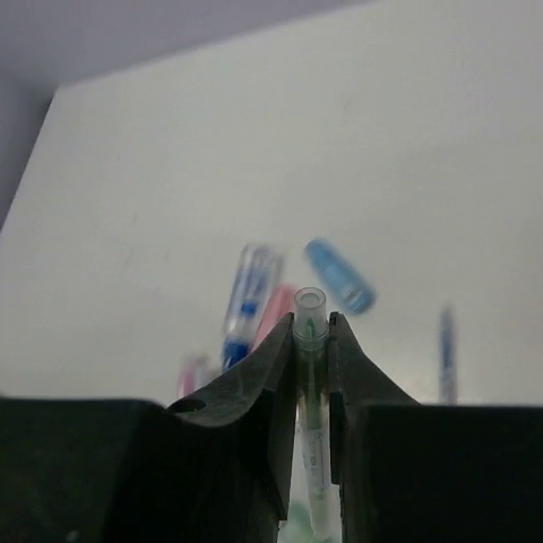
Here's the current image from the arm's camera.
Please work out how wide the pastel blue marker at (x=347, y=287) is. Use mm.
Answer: 29 millimeters or so.
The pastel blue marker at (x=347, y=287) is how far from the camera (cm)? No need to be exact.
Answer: 40 centimeters, roughly.
